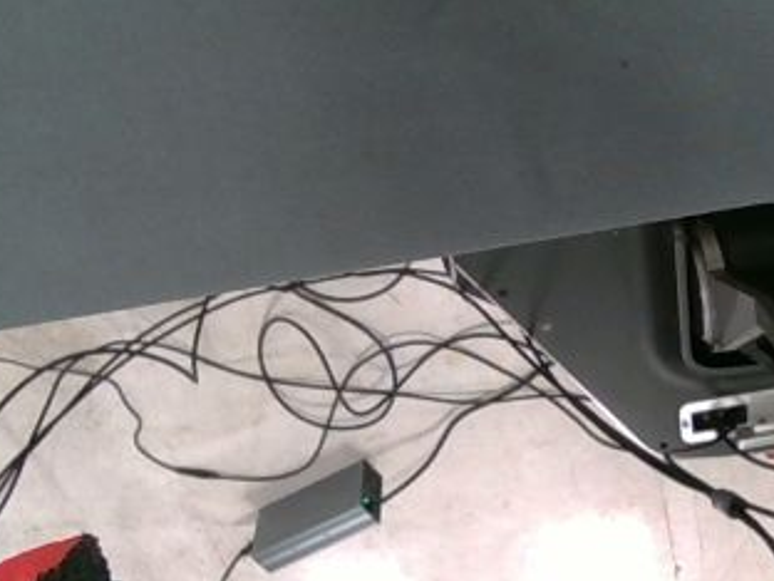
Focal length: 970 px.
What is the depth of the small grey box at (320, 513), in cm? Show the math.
Physical size ≈ 19.4 cm
Opposite edges: (255, 544), (381, 486)
Size in the image = √((381 - 255)² + (544 - 486)²) = 139 px
Depth = focal length · physical size / size in the image = 970 · 19.4 / 139 = 135.4 cm
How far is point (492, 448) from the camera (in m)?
1.284
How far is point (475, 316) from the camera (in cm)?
118.4
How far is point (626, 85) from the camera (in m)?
0.213
